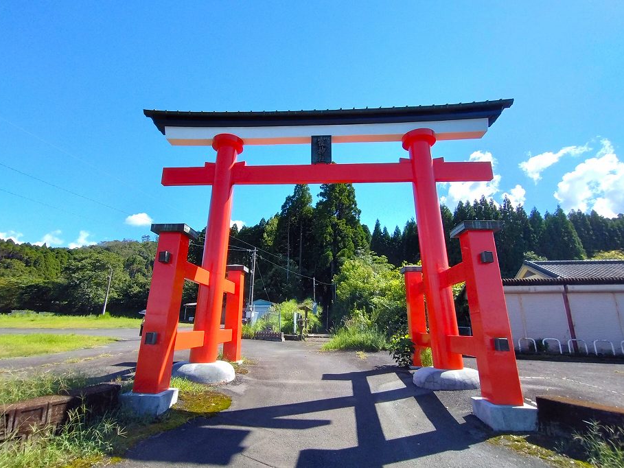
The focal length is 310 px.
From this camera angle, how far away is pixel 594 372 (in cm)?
675

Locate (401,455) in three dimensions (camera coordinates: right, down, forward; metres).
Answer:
(0.86, 2.16, 3.06)

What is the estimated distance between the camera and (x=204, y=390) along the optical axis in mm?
5028

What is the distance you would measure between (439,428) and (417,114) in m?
5.78

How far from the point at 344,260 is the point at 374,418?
2435cm

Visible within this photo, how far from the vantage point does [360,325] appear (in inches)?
482

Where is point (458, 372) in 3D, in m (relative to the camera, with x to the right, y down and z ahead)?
(2.37, 2.25, 5.15)

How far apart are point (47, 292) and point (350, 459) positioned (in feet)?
176

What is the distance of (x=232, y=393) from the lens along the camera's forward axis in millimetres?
4986

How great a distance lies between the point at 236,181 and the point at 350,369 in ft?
16.2

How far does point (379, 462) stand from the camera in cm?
290

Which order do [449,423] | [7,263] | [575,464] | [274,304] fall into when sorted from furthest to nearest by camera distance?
[7,263]
[274,304]
[449,423]
[575,464]

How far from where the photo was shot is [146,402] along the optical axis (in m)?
3.73

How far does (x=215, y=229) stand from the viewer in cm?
635

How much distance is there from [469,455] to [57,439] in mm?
3805

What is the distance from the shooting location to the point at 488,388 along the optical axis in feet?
12.9

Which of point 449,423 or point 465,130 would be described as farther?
point 465,130

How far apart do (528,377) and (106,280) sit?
4860 centimetres

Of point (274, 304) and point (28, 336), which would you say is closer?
point (28, 336)

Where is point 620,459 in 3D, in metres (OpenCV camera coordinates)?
(2.51, 1.84, 2.65)

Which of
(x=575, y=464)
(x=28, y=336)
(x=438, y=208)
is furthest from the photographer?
(x=28, y=336)

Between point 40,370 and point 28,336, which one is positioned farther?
point 28,336

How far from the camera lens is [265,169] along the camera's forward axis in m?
6.68
